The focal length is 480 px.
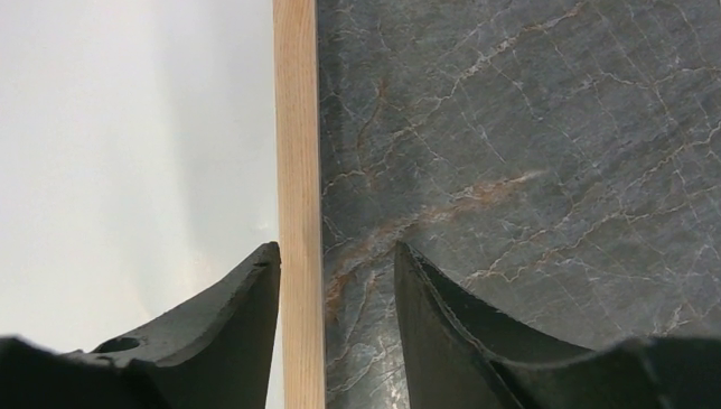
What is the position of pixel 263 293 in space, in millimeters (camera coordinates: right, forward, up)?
(-23, 114, -21)

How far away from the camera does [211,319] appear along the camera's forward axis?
8.6 cm

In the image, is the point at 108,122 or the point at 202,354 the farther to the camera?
the point at 108,122

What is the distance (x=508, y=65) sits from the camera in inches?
7.79

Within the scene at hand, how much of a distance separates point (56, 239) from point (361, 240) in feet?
0.409

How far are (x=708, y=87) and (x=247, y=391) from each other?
21.3 centimetres

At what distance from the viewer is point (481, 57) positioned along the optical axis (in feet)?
0.647

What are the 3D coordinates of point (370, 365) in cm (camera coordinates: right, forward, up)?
(0.4, 19.9, -6.6)

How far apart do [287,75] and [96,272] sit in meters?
0.113

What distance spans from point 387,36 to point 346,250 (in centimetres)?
8.8

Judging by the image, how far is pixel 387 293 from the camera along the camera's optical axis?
0.652 feet

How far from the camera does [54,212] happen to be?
19.2 centimetres

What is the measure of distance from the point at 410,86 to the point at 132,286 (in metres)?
0.139

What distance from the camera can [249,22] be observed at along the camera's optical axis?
19.3 cm

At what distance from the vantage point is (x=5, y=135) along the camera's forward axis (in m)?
0.190

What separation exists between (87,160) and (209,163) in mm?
50

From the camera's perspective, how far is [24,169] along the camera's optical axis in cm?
19.1

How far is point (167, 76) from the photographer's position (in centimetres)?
19.2

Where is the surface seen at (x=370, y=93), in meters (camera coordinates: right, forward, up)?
(0.004, 0.196, 0.045)

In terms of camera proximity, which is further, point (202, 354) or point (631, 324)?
point (631, 324)
